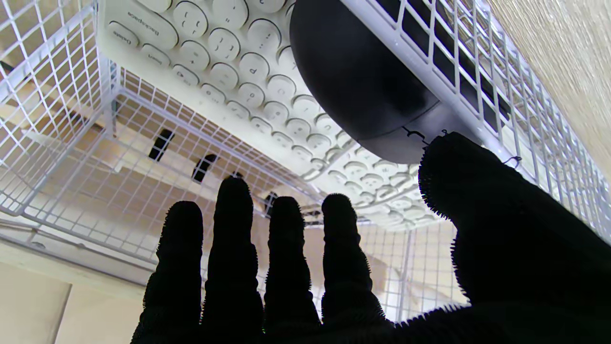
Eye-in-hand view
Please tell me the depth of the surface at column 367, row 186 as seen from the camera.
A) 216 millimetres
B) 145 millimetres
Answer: A)
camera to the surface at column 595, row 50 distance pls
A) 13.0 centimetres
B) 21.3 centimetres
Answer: A)
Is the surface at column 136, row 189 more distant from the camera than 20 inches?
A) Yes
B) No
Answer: B)
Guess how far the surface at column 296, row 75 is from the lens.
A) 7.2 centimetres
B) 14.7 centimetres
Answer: B)
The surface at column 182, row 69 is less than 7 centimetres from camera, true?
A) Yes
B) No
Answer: B)
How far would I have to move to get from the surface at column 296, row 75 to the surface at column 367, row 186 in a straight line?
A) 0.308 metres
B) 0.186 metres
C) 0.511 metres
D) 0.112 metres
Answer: D)
